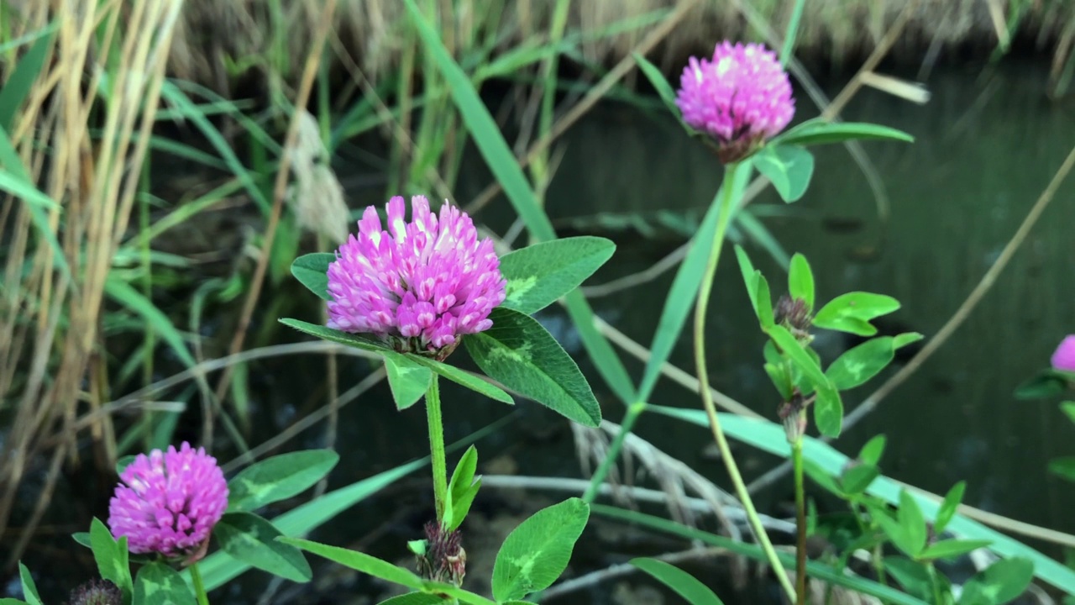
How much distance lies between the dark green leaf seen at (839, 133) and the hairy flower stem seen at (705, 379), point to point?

5.9 cm or so.

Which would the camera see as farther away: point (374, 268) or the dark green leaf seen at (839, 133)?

The dark green leaf seen at (839, 133) lies farther out.

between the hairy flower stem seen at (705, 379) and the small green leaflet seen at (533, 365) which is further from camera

My answer is the hairy flower stem.

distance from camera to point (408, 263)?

I'd estimate 12.9 cm.

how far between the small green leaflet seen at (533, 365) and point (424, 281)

Best guess: 2.1 cm.

